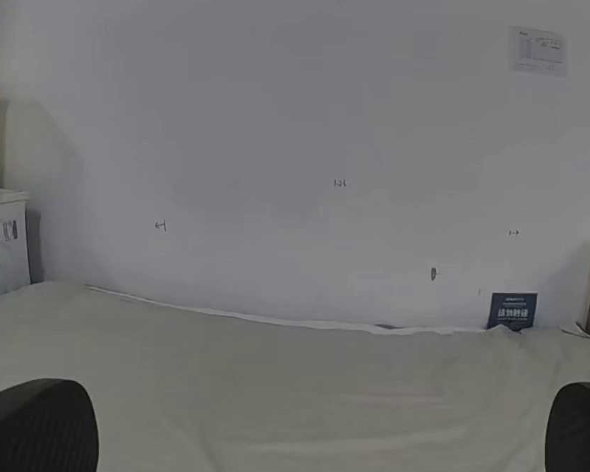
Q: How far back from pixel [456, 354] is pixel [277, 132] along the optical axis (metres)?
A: ~0.25 meters
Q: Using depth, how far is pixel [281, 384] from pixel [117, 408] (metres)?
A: ~0.38 meters
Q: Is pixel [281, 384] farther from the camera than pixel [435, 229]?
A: no
